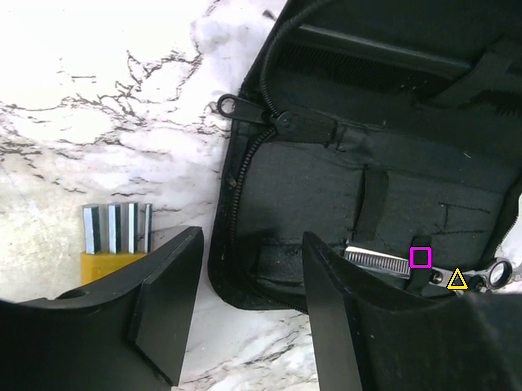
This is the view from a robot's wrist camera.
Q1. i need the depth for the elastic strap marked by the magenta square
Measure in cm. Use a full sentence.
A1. From the viewpoint of this photo, the elastic strap marked by the magenta square is 19.8 centimetres away.

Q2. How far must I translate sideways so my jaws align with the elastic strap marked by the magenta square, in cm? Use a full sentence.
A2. Lining my fingers up with the elastic strap marked by the magenta square takes a sideways move of 10.5 centimetres right.

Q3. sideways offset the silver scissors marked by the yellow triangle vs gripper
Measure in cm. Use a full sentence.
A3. Seen from the wrist camera, the silver scissors marked by the yellow triangle is offset from the fingertips by 13.8 centimetres right.

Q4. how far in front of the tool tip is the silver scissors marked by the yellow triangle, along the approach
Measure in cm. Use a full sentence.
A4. The gripper's remaining advance to be level with the silver scissors marked by the yellow triangle is 1.5 centimetres.

